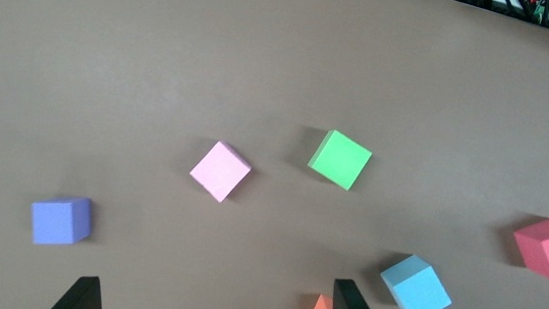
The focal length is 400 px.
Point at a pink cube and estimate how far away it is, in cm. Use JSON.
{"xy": [219, 172], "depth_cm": 55.9}
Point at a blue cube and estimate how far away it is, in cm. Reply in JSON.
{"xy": [414, 282], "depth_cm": 54.4}
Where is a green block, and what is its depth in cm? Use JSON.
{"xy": [341, 158], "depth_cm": 54.7}
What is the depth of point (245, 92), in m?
0.613
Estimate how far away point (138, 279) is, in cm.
63.0
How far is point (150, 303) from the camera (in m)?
0.630
